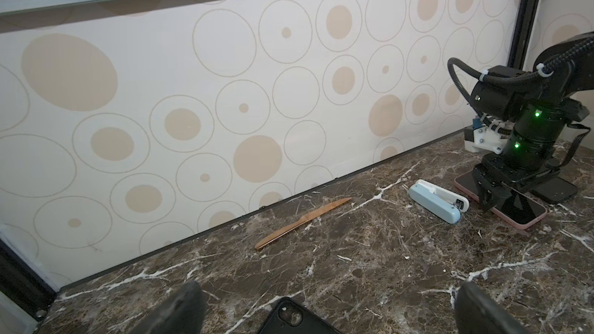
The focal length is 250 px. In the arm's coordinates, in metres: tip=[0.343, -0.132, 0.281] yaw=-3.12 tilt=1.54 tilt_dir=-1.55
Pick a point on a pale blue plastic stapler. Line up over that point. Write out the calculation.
Pale blue plastic stapler: pixel (437, 200)
Where the gripper would land: below the image
Offset right in the image ~ 0.179 m
Offset up in the image ~ 0.316 m
Image right, in the arm's axes = (cos(yaw), sin(yaw)) = (cos(-3.12), sin(-3.12)) = (-1.000, -0.022)
Image up, in the arm's axes = (-sin(yaw), cos(yaw)) = (0.022, -1.000)
Move = offset right * image right + offset up * image up = 0.179 * (-1.000, -0.022) + 0.316 * (0.022, -1.000) = (-0.172, -0.320) m
Target = tip + move = (0.343, -0.132) + (-0.172, -0.320) = (0.171, -0.452) m
Distance to move = sqrt((-0.172)**2 + (-0.320)**2) = 0.363 m
Lined up before moving (within 0.02 m)? 0.363 >= 0.02, so no
